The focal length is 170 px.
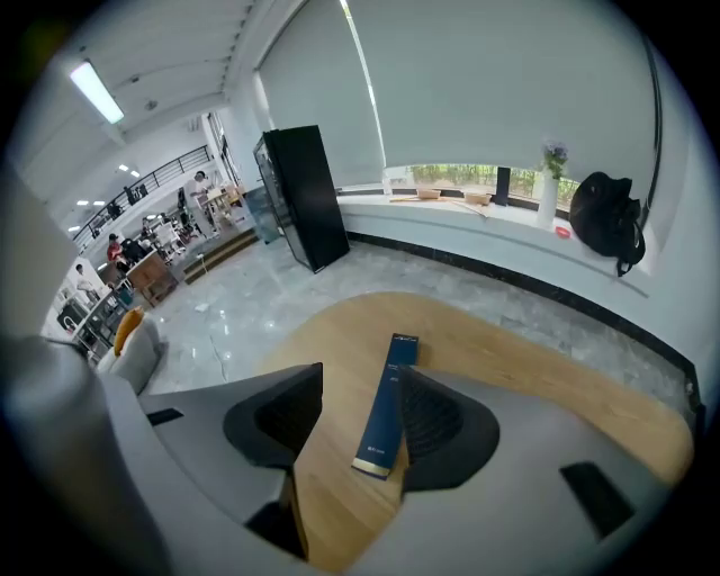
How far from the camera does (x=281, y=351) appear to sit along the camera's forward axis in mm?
288

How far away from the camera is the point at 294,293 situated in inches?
47.66

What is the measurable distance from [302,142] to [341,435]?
53.91 inches

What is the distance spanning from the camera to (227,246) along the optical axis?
2.479 metres

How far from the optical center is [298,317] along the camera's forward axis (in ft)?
3.270

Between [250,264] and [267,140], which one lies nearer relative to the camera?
[267,140]

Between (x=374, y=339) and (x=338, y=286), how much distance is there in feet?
2.994

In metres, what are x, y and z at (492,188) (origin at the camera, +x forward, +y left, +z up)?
(0.817, -0.829, 0.613)

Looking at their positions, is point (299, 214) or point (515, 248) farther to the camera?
point (299, 214)

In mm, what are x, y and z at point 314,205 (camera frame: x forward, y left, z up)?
(1124, 327, 577)

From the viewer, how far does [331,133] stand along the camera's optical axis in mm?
1260

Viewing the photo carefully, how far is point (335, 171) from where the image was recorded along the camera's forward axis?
61.09 inches

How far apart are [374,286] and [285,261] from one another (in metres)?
1.090

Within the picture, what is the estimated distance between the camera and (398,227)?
1.212m

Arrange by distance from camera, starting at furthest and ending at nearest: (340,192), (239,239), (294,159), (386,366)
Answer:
(239,239), (340,192), (294,159), (386,366)

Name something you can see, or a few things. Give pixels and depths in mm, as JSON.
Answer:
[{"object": "box", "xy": [387, 411], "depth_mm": 169}, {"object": "black cabinet", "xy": [300, 198], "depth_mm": 1041}]

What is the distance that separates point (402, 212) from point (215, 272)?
2.587 metres

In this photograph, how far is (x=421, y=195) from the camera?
1.078 meters
